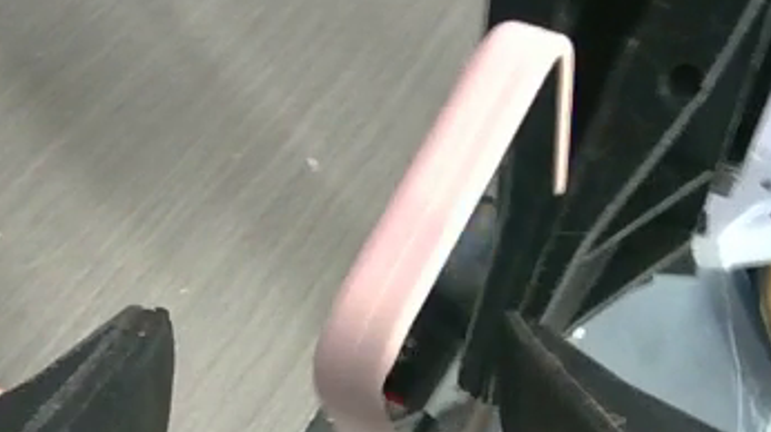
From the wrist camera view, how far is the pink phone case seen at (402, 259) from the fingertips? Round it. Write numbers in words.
three centimetres

